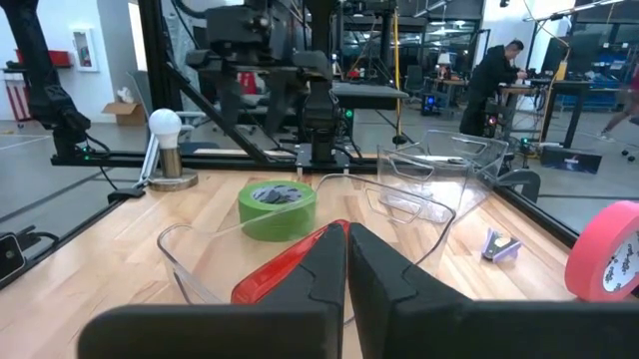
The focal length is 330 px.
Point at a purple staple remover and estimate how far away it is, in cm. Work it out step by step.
Location: (502, 247)
Edges: (485, 242), (516, 256)
Span in the image = sqrt((516 - 485)**2 + (256 - 242)**2) = 34 px
Physical span ~ 4.9 cm
Depth = focal length * physical span / span in the image = 330 * 4.9 / 34 = 47.6 cm
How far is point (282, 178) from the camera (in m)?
0.73
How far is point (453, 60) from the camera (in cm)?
516.5
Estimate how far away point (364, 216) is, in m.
0.56
